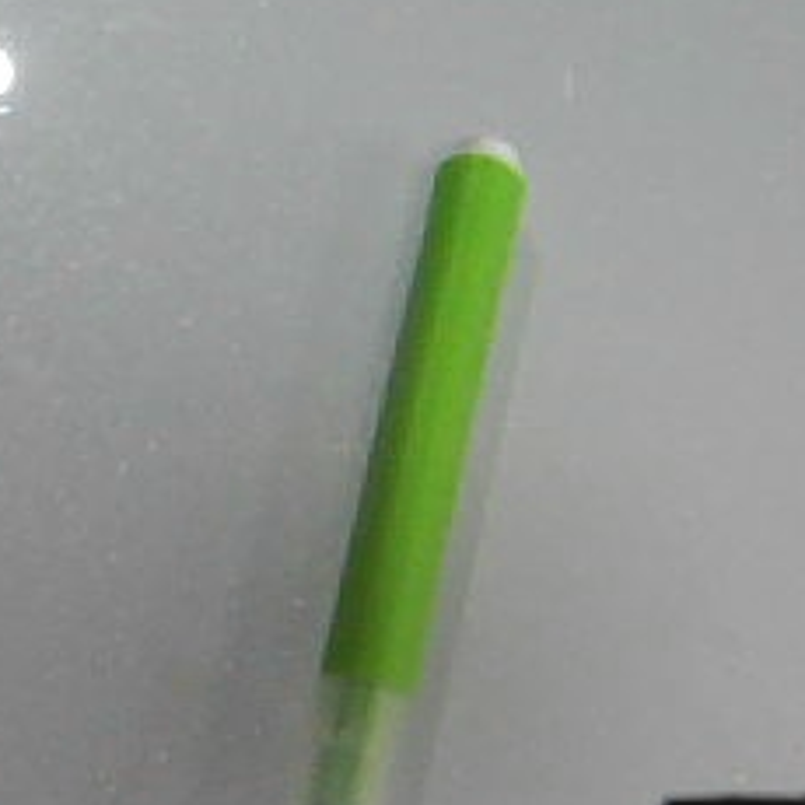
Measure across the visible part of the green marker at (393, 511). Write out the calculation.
Real size ≈ 1.5 cm
Endpoints: (360, 504), (449, 523)
Size in the image = √((449 - 360)² + (523 - 504)²) = 91 px
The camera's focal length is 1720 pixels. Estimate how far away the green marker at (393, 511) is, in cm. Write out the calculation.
Depth = focal length · real size / size in the image = 1720 · 1.5 / 91 = 28.4 cm
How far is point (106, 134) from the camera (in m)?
0.318
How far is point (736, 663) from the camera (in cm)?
28.6
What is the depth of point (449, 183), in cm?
29.9
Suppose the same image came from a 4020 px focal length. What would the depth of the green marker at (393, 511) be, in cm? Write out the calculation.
Depth = focal length · real size / size in the image = 4020 · 1.5 / 91 = 66.3 cm
